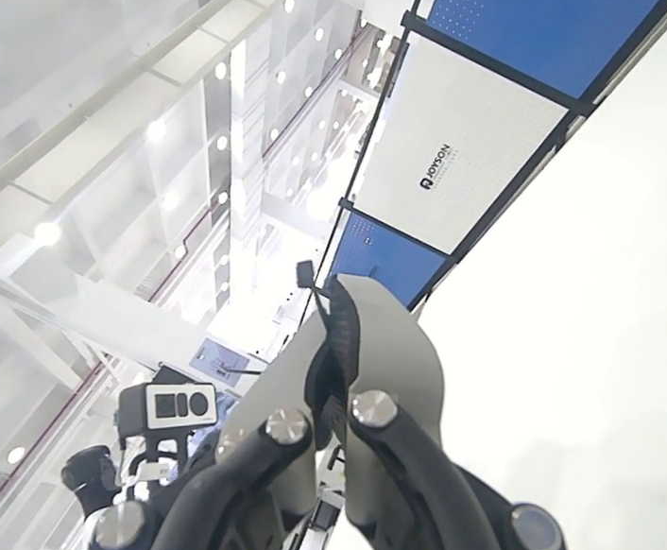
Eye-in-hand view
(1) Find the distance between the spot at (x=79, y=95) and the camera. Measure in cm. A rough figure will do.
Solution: The spot at (x=79, y=95) sits about 628 centimetres away.
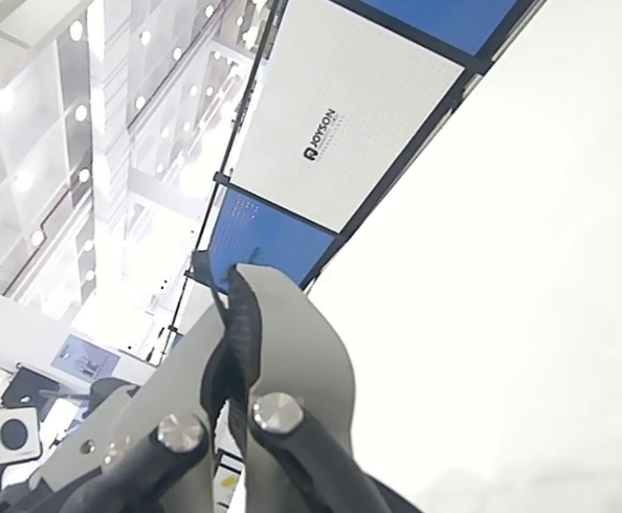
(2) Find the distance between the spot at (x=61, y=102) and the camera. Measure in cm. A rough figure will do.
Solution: The spot at (x=61, y=102) sits about 685 centimetres away.
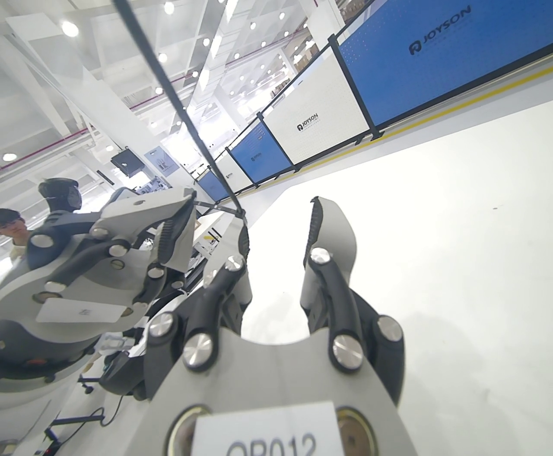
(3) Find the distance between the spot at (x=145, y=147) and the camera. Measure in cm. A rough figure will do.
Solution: The spot at (x=145, y=147) sits about 415 centimetres away.
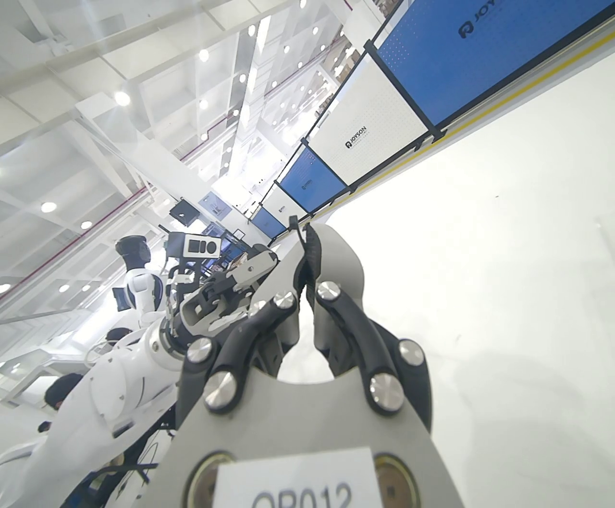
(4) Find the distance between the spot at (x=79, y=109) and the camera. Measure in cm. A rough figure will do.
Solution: The spot at (x=79, y=109) sits about 369 centimetres away.
